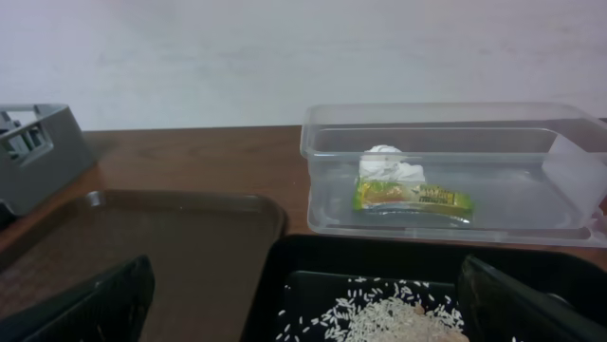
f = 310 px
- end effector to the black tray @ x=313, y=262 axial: 6.4 inches
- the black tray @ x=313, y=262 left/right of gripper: Right
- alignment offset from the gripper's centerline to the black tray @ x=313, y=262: Right by 0.4 inches, down by 5.3 inches
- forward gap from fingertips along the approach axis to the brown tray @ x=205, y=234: 8.7 inches
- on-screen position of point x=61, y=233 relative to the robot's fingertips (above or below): Above
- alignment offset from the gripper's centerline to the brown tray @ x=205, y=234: Left by 4.4 inches, down by 5.7 inches
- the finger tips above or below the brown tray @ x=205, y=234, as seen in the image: Below
